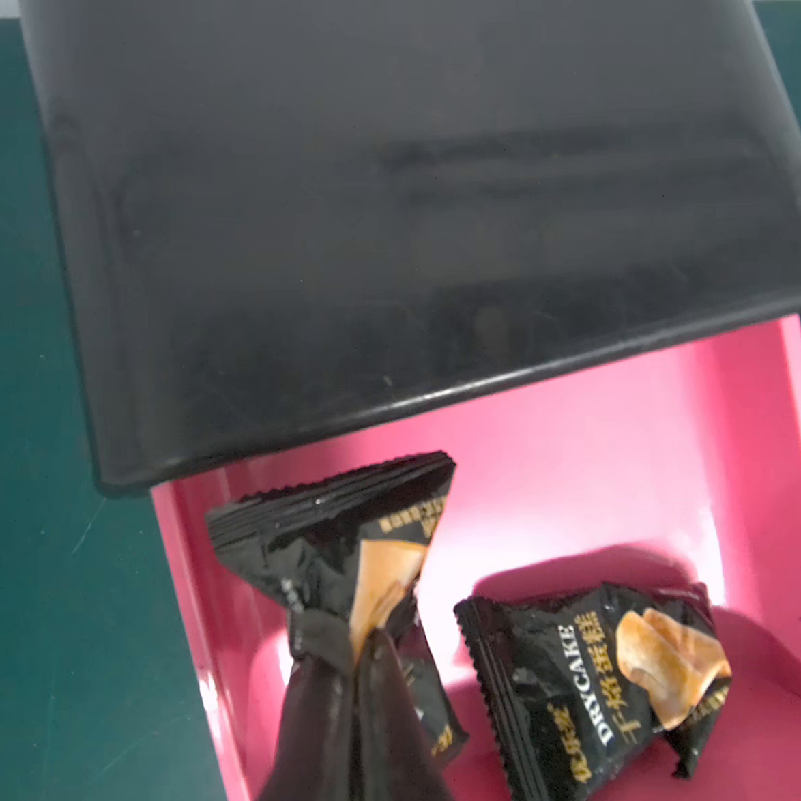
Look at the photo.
Input: How far should the end effector advance along its axis to be level with the open pink drawer at (x=634, y=455)?
Output: 8 cm
Input: Is the target, the open pink drawer at (x=634, y=455), left or right of where the fingers are?
Output: Right
Input: does the black cookie packet at (x=333, y=547) fall within 1 cm of gripper tips
Answer yes or no.
Output: No
